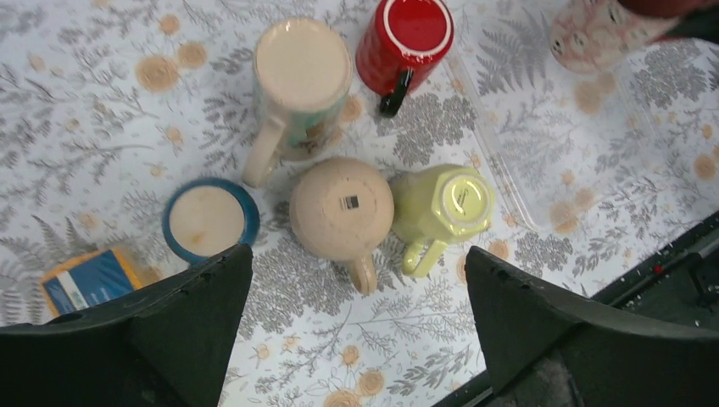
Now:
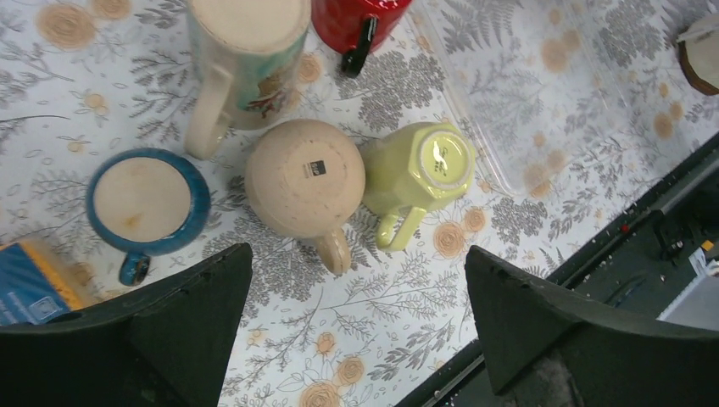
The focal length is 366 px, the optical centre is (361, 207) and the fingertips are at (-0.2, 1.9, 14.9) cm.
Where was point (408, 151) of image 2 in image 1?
[431, 191]
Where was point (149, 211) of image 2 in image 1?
[210, 230]
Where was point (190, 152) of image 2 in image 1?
[246, 181]
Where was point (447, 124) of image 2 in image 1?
[472, 165]
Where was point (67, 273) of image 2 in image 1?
[142, 275]
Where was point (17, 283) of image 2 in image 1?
[107, 281]
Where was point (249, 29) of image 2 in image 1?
[301, 89]
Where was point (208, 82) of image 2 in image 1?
[265, 128]
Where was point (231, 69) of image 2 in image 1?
[284, 120]
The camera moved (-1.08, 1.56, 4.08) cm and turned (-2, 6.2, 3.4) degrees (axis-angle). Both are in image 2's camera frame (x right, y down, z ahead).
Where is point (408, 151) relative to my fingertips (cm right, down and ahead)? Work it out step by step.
In image 1: (431, 191)
Lens distortion: small
Corrected for the turn = (431, 191) rotated by (2, -6.2, -3.4) degrees = (389, 176)
Disparity in y = 176 - 151 = 25 px
Pixels from centre = 176 - 207 = -31 px
Depth = (focal length * move down - pixels from centre * move ahead) / disparity = (366 * 1.56 - (-31) * 4.08) / 25 = (570.96 - (-126.48)) / 25 = 697.44 / 25 = 27.9 cm
Right of the camera = (x - centre x) * depth / focal length = (408 - 361) * 27.9 / 366 = 3.6 cm
Down from the camera = (y - centre y) * depth / focal length = (151 - 207) * 27.9 / 366 = -4.3 cm
Offset = (right, down, depth) - fingertips = (3.6, -4.3, 27.9) - (-0.2, 1.9, 14.9) = (3.8, -6.2, 13.0) cm
Would closing now pinch that exact spot? no
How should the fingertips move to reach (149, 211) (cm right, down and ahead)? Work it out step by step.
In image 1: (210, 230)
Lens distortion: small
Corrected for the turn = (210, 230) rotated by (2, -6.2, -3.4) degrees = (163, 229)
Disparity in y = 229 - 211 = 18 px
Pixels from centre = 229 - 207 = 22 px
Depth = (focal length * move down - pixels from centre * move ahead) / disparity = (366 * 1.56 - 22 * 4.08) / 18 = (570.96 - 89.76) / 18 = 481.2 / 18 = 26.7 cm
Right of the camera = (x - centre x) * depth / focal length = (149 - 361) * 26.7 / 366 = -15.5 cm
Down from the camera = (y - centre y) * depth / focal length = (211 - 207) * 26.7 / 366 = 0.3 cm
Offset = (right, down, depth) - fingertips = (-15.5, 0.3, 26.7) - (-0.2, 1.9, 14.9) = (-15.3, -1.6, 11.8) cm
Would closing now pinch that exact spot? no
